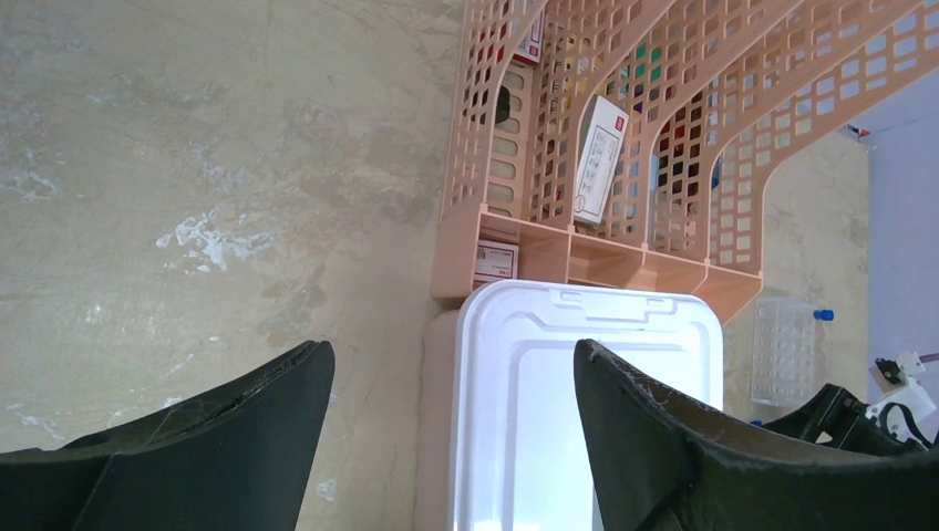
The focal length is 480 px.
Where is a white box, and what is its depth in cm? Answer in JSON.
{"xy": [601, 135], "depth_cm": 44.4}
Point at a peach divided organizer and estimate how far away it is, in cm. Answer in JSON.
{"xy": [819, 50], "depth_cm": 38.5}
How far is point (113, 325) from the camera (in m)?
0.326
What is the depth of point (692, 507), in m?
0.069
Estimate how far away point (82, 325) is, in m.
0.318
